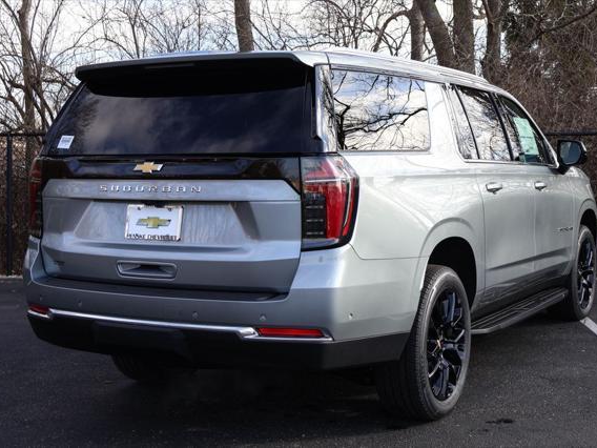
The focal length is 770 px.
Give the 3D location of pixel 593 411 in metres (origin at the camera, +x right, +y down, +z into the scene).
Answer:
(1.57, 1.00, 4.08)

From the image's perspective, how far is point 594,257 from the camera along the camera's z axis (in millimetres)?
6734

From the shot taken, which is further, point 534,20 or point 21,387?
point 534,20

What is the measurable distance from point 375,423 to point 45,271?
1.82m

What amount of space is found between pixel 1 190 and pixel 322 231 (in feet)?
25.4

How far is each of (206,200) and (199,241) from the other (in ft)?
0.60

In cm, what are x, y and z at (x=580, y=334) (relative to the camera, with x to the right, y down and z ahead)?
(221, 87, 598)

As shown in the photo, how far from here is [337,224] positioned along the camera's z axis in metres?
3.22

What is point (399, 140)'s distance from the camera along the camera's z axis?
3.83 m

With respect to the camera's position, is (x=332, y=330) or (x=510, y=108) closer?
(x=332, y=330)

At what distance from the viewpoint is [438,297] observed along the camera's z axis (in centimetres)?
393

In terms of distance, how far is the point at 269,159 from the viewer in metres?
3.26

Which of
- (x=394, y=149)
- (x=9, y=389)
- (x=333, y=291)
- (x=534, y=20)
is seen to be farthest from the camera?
(x=534, y=20)

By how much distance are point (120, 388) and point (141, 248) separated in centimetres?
157

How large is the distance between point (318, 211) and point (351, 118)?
57cm

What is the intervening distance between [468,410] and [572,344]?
1878mm

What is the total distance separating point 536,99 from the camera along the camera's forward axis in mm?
10044

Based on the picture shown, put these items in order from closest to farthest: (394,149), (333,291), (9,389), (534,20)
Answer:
(333,291) < (394,149) < (9,389) < (534,20)

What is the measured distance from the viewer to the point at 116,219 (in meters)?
3.55

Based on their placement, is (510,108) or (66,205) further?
(510,108)

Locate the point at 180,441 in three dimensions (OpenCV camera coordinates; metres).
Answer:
(-0.57, 1.05, 3.73)

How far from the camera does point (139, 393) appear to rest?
15.0ft

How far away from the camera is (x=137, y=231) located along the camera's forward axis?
137 inches
